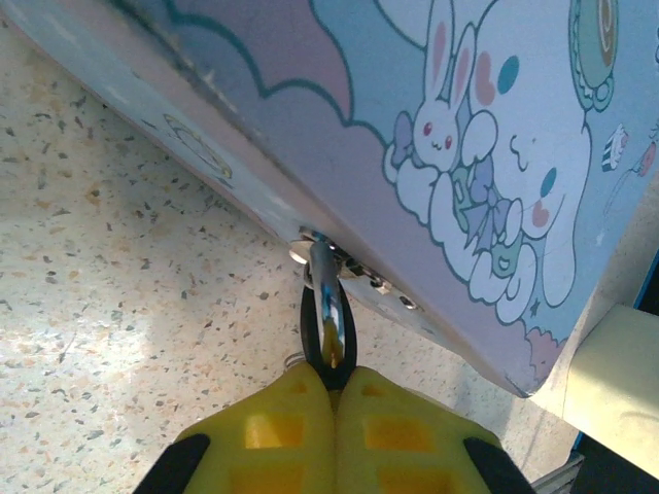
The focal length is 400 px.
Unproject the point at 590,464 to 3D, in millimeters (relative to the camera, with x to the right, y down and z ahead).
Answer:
(372, 311, 565)

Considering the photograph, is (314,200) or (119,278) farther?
(119,278)

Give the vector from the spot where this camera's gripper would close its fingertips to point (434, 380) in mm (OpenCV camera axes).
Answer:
(64, 50, 157)

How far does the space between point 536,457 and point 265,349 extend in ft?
1.400

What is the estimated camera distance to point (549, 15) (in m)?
0.080

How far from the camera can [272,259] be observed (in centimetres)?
15.1

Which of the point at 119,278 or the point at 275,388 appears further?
the point at 119,278

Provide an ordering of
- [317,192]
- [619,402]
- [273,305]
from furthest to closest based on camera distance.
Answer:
1. [619,402]
2. [273,305]
3. [317,192]

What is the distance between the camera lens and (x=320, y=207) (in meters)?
0.065

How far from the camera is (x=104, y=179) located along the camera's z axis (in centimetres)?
10.9

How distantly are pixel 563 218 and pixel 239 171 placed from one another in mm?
88

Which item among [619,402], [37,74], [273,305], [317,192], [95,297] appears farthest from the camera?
[619,402]

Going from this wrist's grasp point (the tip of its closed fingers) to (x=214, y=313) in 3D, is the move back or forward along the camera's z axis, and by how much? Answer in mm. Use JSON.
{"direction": "forward", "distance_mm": 49}

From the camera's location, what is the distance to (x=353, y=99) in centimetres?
6.0

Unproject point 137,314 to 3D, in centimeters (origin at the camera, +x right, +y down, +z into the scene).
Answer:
(-6.0, 2.1, 12.6)

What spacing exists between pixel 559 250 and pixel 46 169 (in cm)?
13.9

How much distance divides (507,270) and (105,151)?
0.110 metres

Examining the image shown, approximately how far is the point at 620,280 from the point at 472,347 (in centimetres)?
43.6

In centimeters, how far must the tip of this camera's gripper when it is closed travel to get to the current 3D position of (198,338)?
6.8

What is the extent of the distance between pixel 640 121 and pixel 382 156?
0.099 metres

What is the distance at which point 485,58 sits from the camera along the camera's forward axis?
0.073m

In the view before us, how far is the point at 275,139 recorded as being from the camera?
56mm

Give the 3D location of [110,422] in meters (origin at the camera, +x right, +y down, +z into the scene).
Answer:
(-0.072, 0.058, 0.131)

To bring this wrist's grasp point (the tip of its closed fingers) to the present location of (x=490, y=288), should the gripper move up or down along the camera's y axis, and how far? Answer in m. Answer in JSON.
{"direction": "up", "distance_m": 0.024}

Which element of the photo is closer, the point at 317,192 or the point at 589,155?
the point at 317,192

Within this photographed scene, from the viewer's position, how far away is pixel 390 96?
0.063 m

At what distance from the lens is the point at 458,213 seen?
0.267 ft
